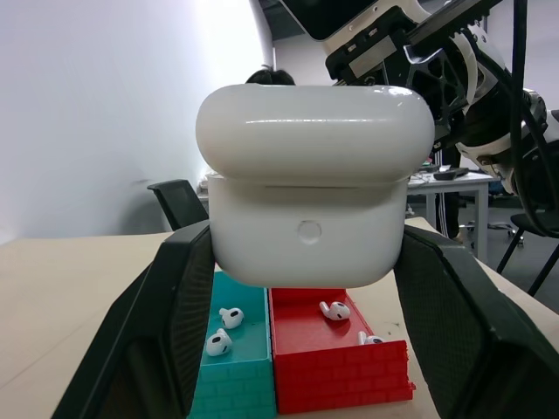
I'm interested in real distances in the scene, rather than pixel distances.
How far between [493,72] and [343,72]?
10.6 centimetres

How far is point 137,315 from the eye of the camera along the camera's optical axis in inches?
2.43

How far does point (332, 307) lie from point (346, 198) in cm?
24.9

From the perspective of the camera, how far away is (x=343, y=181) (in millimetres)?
77

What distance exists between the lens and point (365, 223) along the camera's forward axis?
3.29 inches

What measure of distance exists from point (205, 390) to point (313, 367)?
6.4 cm

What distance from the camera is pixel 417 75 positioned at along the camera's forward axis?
0.161 meters

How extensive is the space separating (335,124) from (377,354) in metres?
0.168

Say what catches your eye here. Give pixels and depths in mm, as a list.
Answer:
- white case (314, 196): 83 mm

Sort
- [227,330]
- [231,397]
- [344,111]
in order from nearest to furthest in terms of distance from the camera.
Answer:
[344,111], [231,397], [227,330]

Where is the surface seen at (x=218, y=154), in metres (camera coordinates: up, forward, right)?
(0.012, 0.075, -0.013)

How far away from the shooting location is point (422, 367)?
0.076 m

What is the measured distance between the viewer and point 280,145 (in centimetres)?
7.2

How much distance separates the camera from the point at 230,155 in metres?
0.075

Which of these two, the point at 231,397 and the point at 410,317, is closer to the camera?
the point at 410,317

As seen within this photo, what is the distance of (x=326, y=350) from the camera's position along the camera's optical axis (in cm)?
19.5

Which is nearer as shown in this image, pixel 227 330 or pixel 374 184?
pixel 374 184

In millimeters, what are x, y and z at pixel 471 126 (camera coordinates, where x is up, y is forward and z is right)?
(62, 252, 144)
